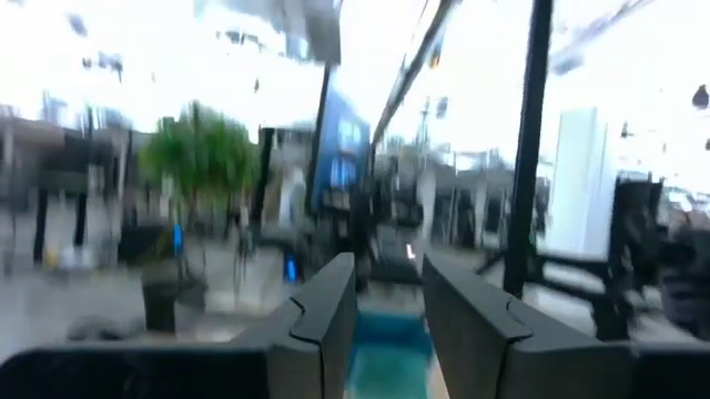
(1) Range to pixel column 456, row 171? (in meters) A rough figure will do. Format: JSON
Solution: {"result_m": 4.6}
(2) How far is pixel column 324, row 169 from where the picture was taken? (in meters) A rough figure will do. Format: JSON
Solution: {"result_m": 1.2}
(3) please estimate depth for pixel column 223, row 333
(in meters) A rough figure will do. Format: JSON
Solution: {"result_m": 0.7}
(4) what depth is pixel column 436, row 81 at
(in meters) A rough figure will do. Format: JSON
Solution: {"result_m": 4.2}
(5) need distance pixel column 436, row 81 to pixel column 581, row 176
(in meters) A rough figure will do. Format: JSON
Solution: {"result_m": 1.9}
(6) Find out if pixel column 581, row 176 is farther than 9 m from the camera
Format: JSON
Solution: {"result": false}
(7) Is pixel column 600, row 31 farther from the camera than pixel column 493, row 183, or is it the other way around? Format: JSON
Solution: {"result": "pixel column 493, row 183"}
